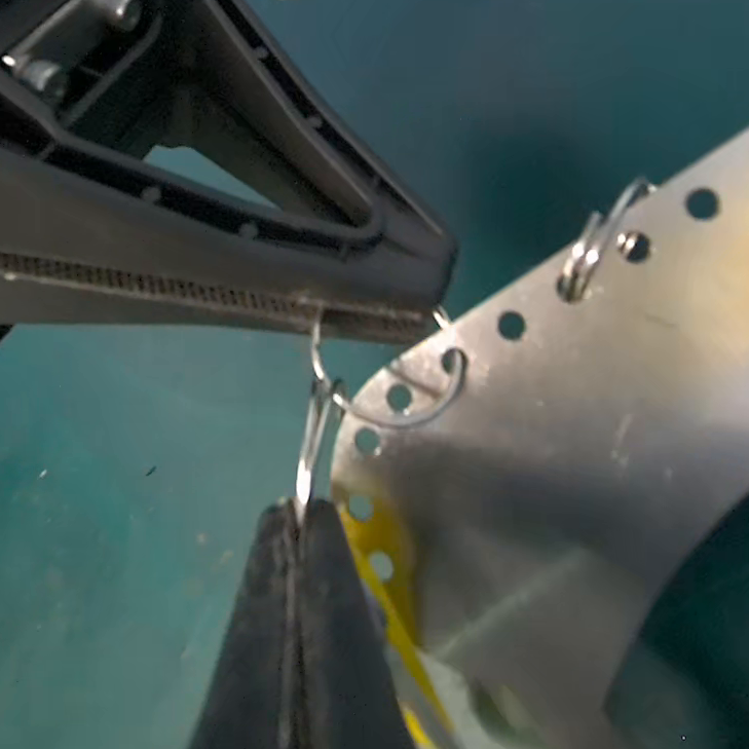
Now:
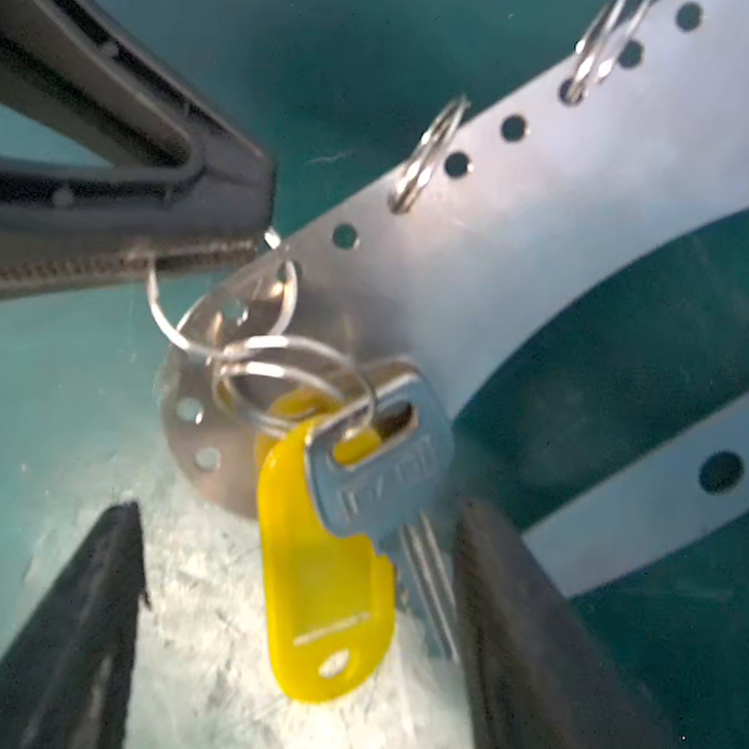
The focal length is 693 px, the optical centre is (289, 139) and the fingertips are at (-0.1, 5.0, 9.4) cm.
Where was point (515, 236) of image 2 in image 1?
[728, 336]
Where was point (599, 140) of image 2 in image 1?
out of view
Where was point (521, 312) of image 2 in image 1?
[748, 439]
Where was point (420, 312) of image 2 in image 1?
[606, 424]
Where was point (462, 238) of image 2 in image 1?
[655, 336]
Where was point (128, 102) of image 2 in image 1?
[323, 167]
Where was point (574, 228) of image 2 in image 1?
out of view
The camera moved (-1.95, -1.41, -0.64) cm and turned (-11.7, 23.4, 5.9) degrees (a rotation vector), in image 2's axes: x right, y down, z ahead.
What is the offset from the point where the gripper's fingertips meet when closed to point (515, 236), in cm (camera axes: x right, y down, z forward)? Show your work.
In image 1: (728, 336)
Lens distortion: small
Corrected for the turn = (728, 336) rotated by (11.7, -23.4, -5.9) degrees = (399, 146)
Shift in x = 399 - 515 = -116 px
Pixels from centre = 399 - 289 = 110 px
Depth = (focal length · move right - pixels from centre · move ahead) / shift = (693 · (-1.95) - 110 · (-0.64)) / (-116) = (-1351.35 - (-70.4)) / (-116) = -1280.95 / (-116) = 11.0 cm
Right of the camera = (x - centre x) · depth / focal length = (515 - 289) · 11.0 / 693 = 3.6 cm
Down from the camera = (y - centre y) · depth / focal length = (236 - 139) · 11.0 / 693 = 1.5 cm
Offset = (right, down, depth) - fingertips = (3.6, 1.5, 11.0) - (-0.1, 5.0, 9.4) = (3.7, -3.5, 1.6) cm
Would closing now pinch that exact spot? no
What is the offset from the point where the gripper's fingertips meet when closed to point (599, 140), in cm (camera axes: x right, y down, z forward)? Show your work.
In image 1: out of view, so can't triangulate
Depth by eye ≈ 11.1 cm
Right of the camera = (x - centre x) · depth / focal length = (599 - 289) · 11.1 / 693 = 5.0 cm
Down from the camera = (y - centre y) · depth / focal length = (140 - 139) · 11.1 / 693 = 0.0 cm
Offset = (right, down, depth) - fingertips = (5.0, 0.0, 11.1) - (-0.1, 5.0, 9.4) = (5.1, -5.0, 1.7) cm
Would closing now pinch that exact spot? no
